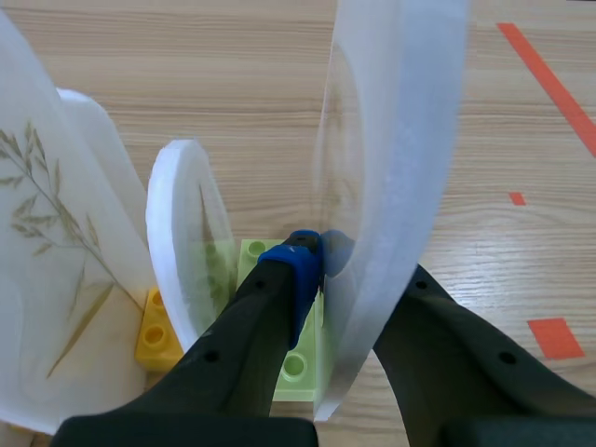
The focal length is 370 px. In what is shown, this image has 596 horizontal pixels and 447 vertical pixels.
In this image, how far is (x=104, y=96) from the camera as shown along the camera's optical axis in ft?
0.858

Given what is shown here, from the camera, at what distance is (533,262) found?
7.88 inches

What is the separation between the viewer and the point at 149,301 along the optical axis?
0.159m

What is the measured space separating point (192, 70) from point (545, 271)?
0.279 m

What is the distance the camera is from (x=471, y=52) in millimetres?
329

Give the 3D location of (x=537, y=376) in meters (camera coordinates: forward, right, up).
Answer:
(0.075, 0.049, -0.030)

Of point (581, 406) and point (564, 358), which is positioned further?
point (564, 358)

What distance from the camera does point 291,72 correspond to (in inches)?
11.50

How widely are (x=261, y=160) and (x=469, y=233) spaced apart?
133 millimetres

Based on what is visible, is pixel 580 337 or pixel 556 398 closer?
pixel 556 398

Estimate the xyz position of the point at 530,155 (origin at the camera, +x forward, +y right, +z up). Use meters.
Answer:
(0.252, 0.159, 0.052)

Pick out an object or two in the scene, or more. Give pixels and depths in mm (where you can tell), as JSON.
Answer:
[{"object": "green brick plate", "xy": [296, 366], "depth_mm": 146}, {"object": "yellow brick", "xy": [154, 330], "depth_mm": 153}, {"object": "upright white leaf card", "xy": [391, 140]}]

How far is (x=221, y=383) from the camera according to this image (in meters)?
0.077

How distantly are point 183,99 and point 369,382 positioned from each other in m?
0.225

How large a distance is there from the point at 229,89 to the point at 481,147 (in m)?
0.187

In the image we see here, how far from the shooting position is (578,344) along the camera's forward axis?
0.572 ft

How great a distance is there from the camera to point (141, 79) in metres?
0.276

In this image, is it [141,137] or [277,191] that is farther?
[141,137]
